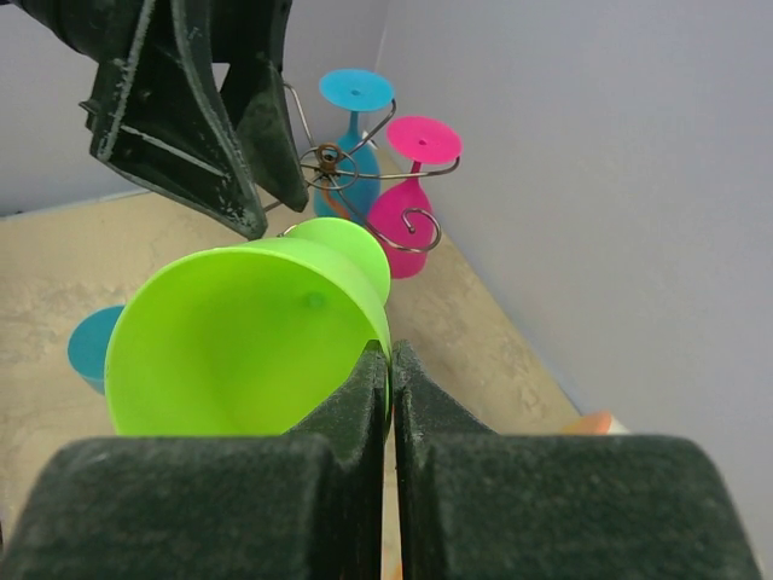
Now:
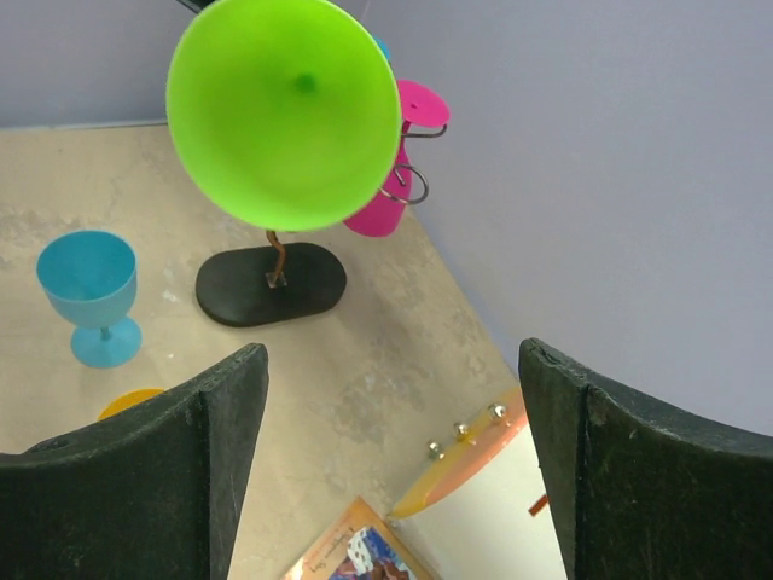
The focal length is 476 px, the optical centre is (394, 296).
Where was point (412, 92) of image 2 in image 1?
[419, 127]
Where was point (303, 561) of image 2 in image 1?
out of view
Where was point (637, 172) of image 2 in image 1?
[685, 178]
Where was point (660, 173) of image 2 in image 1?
[712, 177]
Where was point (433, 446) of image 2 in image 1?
hidden
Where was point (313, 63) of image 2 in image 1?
moved
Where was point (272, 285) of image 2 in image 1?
hidden
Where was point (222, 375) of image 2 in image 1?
on the gripper
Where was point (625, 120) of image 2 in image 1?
[664, 122]
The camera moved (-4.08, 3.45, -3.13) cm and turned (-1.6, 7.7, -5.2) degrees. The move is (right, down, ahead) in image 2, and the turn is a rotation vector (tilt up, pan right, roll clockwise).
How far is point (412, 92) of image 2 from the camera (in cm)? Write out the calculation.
Same point in image 1: (419, 127)
Lens distortion: small
Without the rotation = (419, 127) rotated by (1.6, -7.7, 5.2) degrees = (371, 112)
Parallax in x = 371 - 412 = -41 px
Pixels from centre = 371 - 394 = -23 px
Depth = (focal length * move right - pixels from centre * move ahead) / parallax = (476 * (-4.08) - (-23) * (-3.13)) / (-41) = (-1942.08 - 71.99) / (-41) = -2014.07 / (-41) = 49.1 cm
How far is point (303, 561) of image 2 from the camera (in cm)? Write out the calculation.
Same point in image 1: out of view, so can't triangulate
Depth: about 52.7 cm
